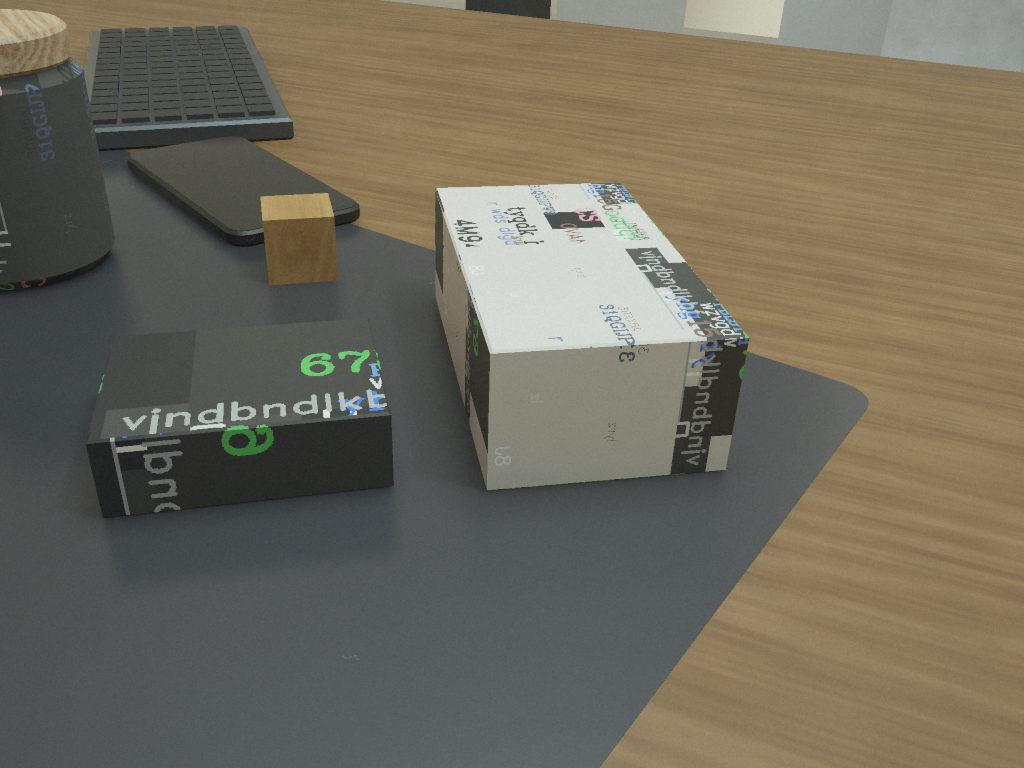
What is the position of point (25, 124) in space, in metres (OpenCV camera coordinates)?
(-0.195, -0.104, 0.386)

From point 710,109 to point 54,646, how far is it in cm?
60.6

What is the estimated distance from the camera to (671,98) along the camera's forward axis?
74.2 centimetres

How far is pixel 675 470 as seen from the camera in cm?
31.5

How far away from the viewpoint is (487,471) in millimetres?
302

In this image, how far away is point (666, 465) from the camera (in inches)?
12.35

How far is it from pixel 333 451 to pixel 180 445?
44 millimetres

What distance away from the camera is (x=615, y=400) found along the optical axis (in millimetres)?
297

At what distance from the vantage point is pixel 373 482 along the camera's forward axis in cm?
30.3

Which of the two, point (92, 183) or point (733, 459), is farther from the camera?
point (92, 183)

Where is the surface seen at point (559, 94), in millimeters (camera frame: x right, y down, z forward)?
(37, -223, 741)

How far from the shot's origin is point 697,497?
30.7 cm

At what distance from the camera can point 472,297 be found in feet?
1.021

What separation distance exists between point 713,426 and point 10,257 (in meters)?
0.300

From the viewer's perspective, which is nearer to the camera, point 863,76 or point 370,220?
point 370,220

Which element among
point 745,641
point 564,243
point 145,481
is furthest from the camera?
point 564,243

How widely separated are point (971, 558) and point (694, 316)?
109 mm
